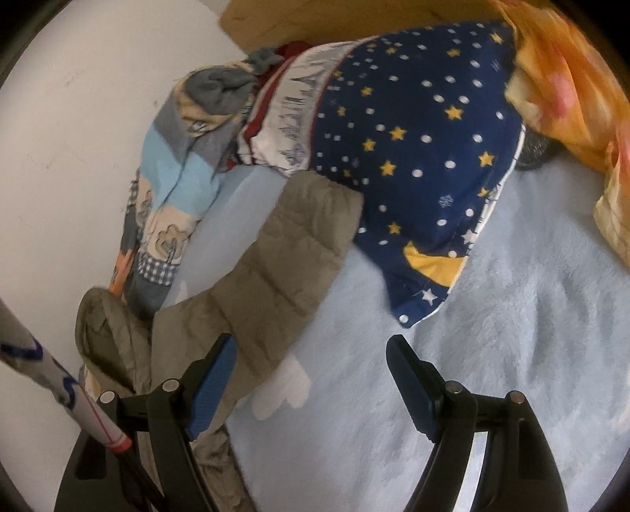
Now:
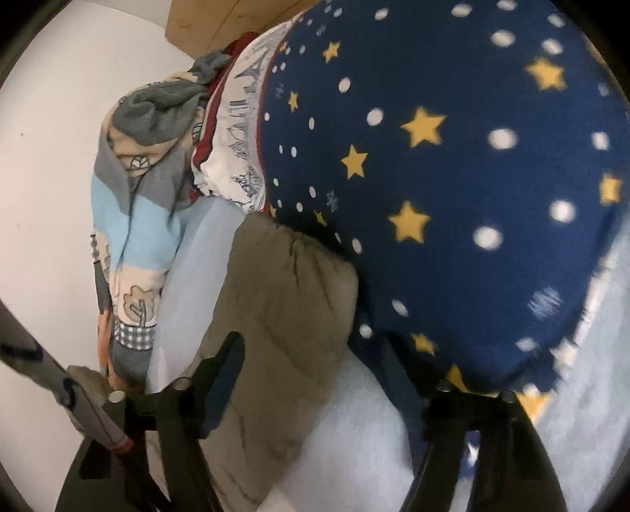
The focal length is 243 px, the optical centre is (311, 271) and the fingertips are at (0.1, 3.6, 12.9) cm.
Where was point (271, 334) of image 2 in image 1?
[310, 233]
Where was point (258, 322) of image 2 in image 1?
[303, 227]
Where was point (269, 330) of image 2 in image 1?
[310, 231]
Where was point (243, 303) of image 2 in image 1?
[290, 220]
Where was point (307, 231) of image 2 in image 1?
[337, 180]
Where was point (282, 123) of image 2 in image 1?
[331, 121]
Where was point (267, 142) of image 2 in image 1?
[317, 131]
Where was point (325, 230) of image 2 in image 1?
[348, 179]
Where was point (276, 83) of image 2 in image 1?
[330, 97]
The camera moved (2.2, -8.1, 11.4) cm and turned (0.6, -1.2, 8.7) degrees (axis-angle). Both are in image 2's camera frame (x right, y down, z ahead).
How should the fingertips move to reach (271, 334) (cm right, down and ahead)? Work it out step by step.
Same point in image 1: (310, 233)
Lens distortion: small
With the camera's turn undone = (310, 233) rotated by (-0.6, 1.2, -8.7) degrees = (310, 236)
Parallax in y = 236 - 334 = -98 px
Pixels from centre = 236 - 271 = -35 px
Depth = (focal length × move down - pixels from centre × move ahead) / parallax = (243 × (-8.1) - (-35) × 11.4) / (-98) = (-1968.3 - (-399)) / (-98) = -1569.3 / (-98) = 16.0 cm
Right of the camera ≈ -2.7 cm
Down from the camera ≈ 4.3 cm
From the fingertips = (right, down, depth) - fingertips = (-2.7, 4.3, 16.0) - (0.1, 3.6, 12.9) = (-2.8, 0.7, 3.1) cm
Between the fingers? no
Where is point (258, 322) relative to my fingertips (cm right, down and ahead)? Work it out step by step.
Same point in image 1: (303, 227)
Lens distortion: small
With the camera's turn undone = (303, 227) rotated by (-0.6, 1.2, -8.7) degrees = (302, 231)
Parallax in y = 231 - 322 = -91 px
Pixels from centre = 231 - 271 = -40 px
Depth = (focal length × move down - pixels from centre × move ahead) / parallax = (243 × (-8.1) - (-40) × 11.4) / (-91) = (-1968.3 - (-456)) / (-91) = -1512.3 / (-91) = 16.6 cm
Right of the camera = (x - centre x) × depth / focal length = (258 - 311) × 16.6 / 243 = -3.6 cm
Down from the camera = (y - centre y) × depth / focal length = (322 - 271) × 16.6 / 243 = 3.5 cm
From the fingertips = (right, down, depth) - fingertips = (-3.6, 3.5, 16.6) - (0.1, 3.6, 12.9) = (-3.7, -0.1, 3.7) cm
Between the fingers? no
